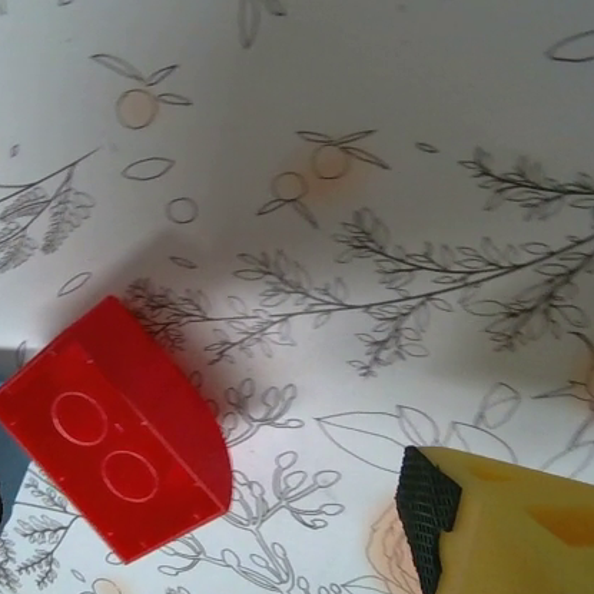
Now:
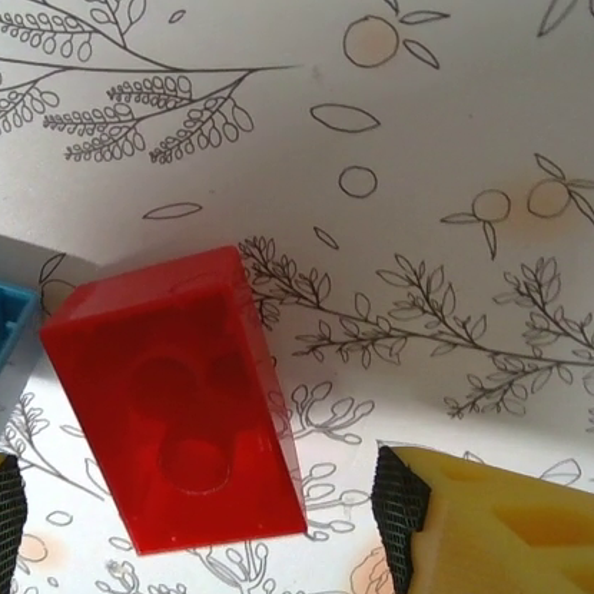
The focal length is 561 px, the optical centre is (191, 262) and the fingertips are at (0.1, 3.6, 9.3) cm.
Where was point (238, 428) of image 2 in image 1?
[143, 436]
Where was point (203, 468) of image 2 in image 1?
[137, 479]
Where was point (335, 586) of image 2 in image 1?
[360, 571]
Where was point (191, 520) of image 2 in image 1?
[147, 524]
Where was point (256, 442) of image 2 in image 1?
[161, 446]
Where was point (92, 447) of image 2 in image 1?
[56, 483]
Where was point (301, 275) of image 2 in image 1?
[181, 298]
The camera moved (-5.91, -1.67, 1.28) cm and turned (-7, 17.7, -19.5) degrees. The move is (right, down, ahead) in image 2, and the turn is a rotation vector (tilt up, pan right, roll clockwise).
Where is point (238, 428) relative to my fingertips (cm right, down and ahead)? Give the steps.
Match in image 1: (143, 436)
Lens distortion: small
Corrected for the turn = (143, 436) rotated by (7, -17.7, 19.5) degrees = (-84, 319)
Parallax in x = -84 - 238 = -322 px
Pixels from centre = -84 - 191 = -275 px
Depth = (focal length · move right - pixels from centre · move ahead) / parallax = (561 · (-5.91) - (-275) · 1.28) / (-322) = (-3315.51 - (-352)) / (-322) = -2963.51 / (-322) = 9.2 cm
Right of the camera = (x - centre x) · depth / focal length = (238 - 191) · 9.2 / 561 = 0.8 cm
Down from the camera = (y - centre y) · depth / focal length = (428 - 262) · 9.2 / 561 = 2.7 cm
From the fingertips = (right, down, depth) - fingertips = (0.8, 2.7, 9.2) - (0.1, 3.6, 9.3) = (0.7, -0.9, -0.1) cm
Between the fingers? yes
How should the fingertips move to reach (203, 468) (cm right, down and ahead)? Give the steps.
Match in image 1: (137, 479)
Lens distortion: small
Corrected for the turn = (137, 479) rotated by (7, -17.7, 19.5) degrees = (-105, 359)
Parallax in x = -105 - 203 = -308 px
Pixels from centre = -105 - 191 = -296 px
Depth = (focal length · move right - pixels from centre · move ahead) / parallax = (561 · (-5.91) - (-296) · 1.28) / (-308) = (-3315.51 - (-378.88)) / (-308) = -2936.63 / (-308) = 9.5 cm
Right of the camera = (x - centre x) · depth / focal length = (203 - 191) · 9.5 / 561 = 0.2 cm
Down from the camera = (y - centre y) · depth / focal length = (468 - 262) · 9.5 / 561 = 3.5 cm
From the fingertips = (right, down, depth) - fingertips = (0.2, 3.5, 9.5) - (0.1, 3.6, 9.3) = (0.1, -0.1, 0.2) cm
Between the fingers? yes
